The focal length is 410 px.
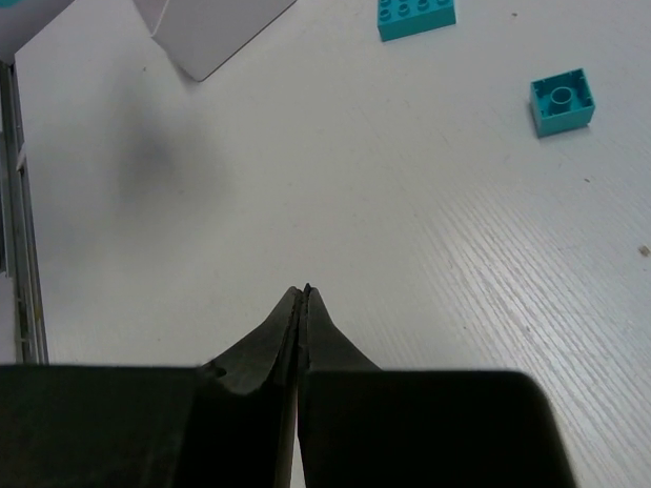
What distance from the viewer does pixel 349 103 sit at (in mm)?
364

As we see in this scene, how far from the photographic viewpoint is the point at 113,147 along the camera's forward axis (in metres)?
0.48

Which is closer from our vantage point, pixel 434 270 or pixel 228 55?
pixel 434 270

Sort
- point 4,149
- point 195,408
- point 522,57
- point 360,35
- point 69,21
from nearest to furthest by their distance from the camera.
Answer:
1. point 195,408
2. point 522,57
3. point 360,35
4. point 4,149
5. point 69,21

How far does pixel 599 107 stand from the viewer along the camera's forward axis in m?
0.28

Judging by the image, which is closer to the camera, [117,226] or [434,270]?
[434,270]

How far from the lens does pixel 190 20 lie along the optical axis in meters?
0.39

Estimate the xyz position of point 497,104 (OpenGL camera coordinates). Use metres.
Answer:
(0.130, 0.105, -0.310)

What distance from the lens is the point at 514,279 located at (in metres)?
0.27

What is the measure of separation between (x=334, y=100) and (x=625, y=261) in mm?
254

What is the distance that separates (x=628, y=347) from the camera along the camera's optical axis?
234 millimetres

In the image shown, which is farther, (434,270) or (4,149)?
(4,149)

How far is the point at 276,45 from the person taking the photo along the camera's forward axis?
424mm

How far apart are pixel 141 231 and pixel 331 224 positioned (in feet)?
0.69

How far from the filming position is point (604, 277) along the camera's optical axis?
0.25 meters

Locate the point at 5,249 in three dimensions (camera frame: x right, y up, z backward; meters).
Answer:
(-0.390, -0.007, -0.493)

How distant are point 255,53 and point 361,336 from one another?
31.5cm

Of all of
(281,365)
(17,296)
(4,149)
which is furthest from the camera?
(4,149)

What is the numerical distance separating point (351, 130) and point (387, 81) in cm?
5.3

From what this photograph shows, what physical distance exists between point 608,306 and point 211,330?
285 millimetres

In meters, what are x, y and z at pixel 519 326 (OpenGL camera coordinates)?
(0.122, -0.052, -0.259)

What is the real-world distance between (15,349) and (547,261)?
511 millimetres

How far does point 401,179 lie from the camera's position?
1.057 ft
